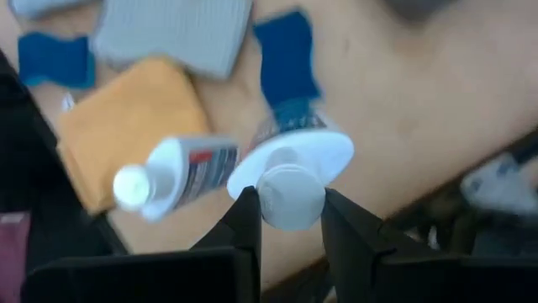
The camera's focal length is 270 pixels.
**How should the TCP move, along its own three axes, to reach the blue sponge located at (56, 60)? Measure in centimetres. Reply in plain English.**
Estimate: 30.7 centimeters to the left, 4.5 centimeters up and 29.7 centimeters forward.

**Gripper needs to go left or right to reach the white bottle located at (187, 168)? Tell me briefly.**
Left, no doubt.

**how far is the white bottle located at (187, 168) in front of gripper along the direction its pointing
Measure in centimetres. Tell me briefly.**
9.6 centimeters ahead.

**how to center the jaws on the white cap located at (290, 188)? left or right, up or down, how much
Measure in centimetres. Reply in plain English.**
Needs 0.3 centimeters to the left and 0.9 centimeters up to point at the white cap located at (290, 188).

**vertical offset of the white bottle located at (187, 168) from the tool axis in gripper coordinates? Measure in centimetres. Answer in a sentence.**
The up/down move of the end effector in its own frame that lines it up with the white bottle located at (187, 168) is 2.9 centimeters down.

